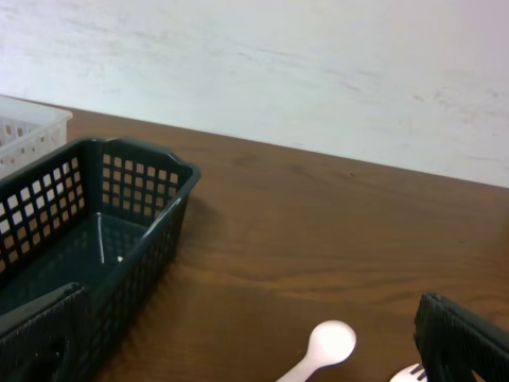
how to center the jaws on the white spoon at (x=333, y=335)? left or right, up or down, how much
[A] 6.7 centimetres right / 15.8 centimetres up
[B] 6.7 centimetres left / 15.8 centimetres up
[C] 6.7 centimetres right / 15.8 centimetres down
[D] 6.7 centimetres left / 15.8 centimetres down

C

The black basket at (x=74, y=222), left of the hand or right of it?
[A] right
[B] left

B

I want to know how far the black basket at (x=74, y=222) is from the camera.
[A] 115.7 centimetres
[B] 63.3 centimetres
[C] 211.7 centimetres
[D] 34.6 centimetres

D

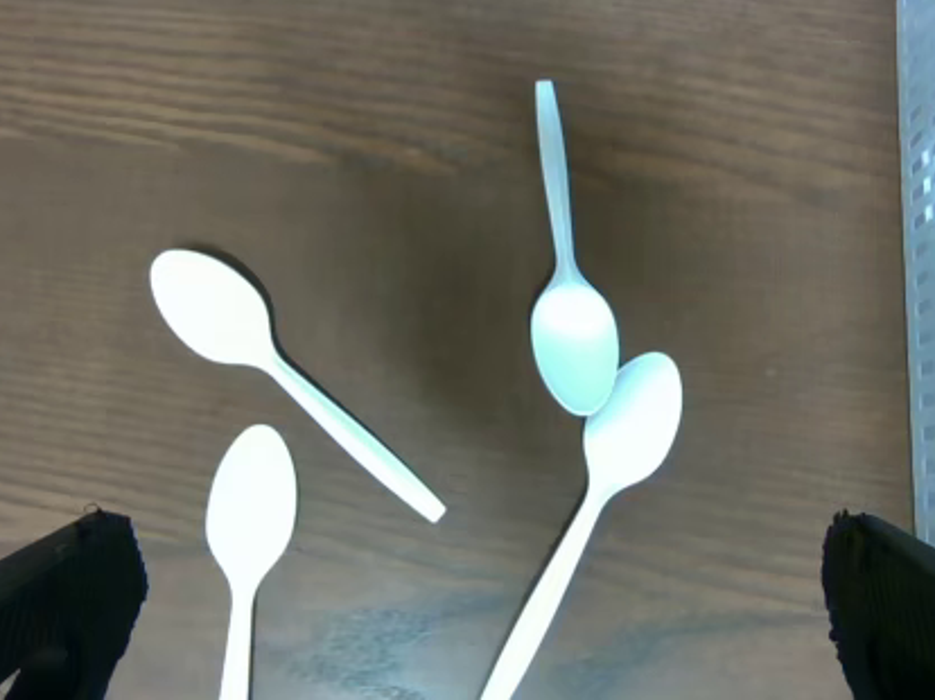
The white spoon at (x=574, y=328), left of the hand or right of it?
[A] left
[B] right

B

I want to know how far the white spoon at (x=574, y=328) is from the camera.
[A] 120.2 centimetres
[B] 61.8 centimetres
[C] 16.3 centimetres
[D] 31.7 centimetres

D

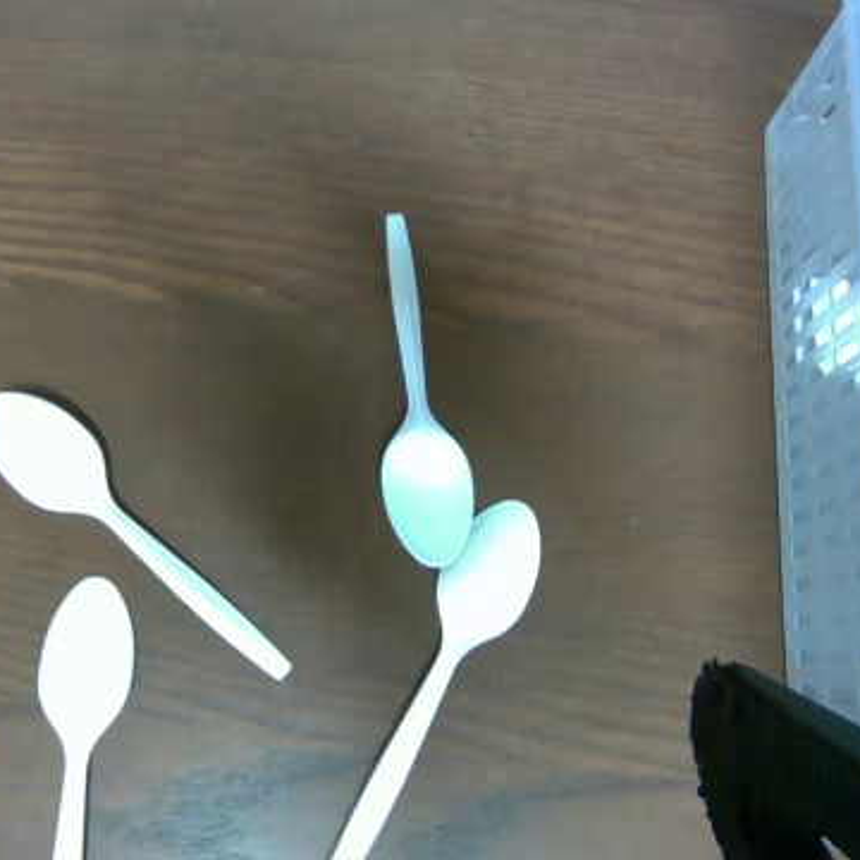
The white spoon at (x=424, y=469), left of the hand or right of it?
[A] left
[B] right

B

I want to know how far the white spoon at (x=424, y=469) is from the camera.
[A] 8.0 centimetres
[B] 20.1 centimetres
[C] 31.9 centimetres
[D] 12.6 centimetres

C

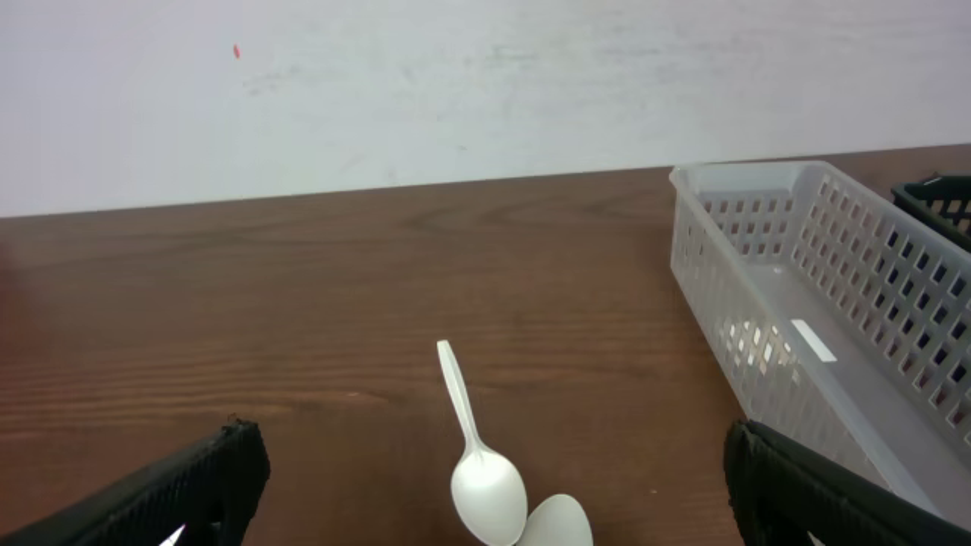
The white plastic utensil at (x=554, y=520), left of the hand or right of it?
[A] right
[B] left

A

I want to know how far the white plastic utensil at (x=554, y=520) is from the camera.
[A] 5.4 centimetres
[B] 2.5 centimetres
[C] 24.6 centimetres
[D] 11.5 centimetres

C

